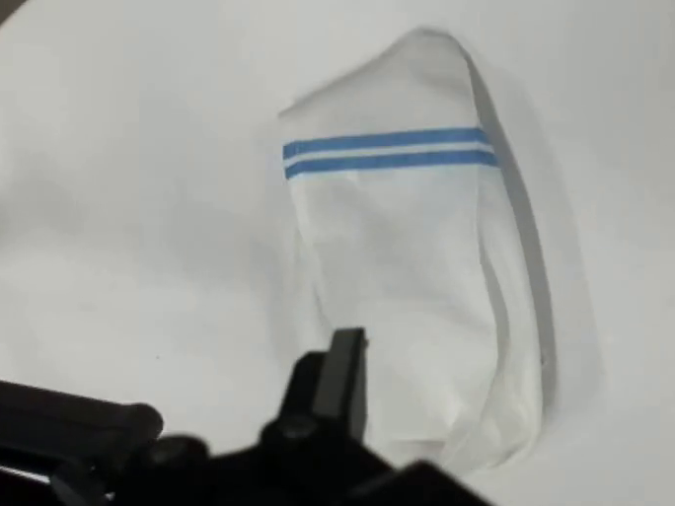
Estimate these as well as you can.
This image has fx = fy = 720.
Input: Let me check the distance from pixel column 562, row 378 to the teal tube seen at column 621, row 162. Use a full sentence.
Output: This image doesn't seem to have a teal tube in it.
Input: Compute the depth of pixel column 330, row 370 in camera coordinates. Use a full sentence.
Output: The distance between the camera and pixel column 330, row 370 comes out to 13.8 centimetres.
Input: Find the distance between pixel column 525, row 269 and the camera. Use a full sentence.
Output: From where the picture was taken, pixel column 525, row 269 is about 48.6 centimetres away.
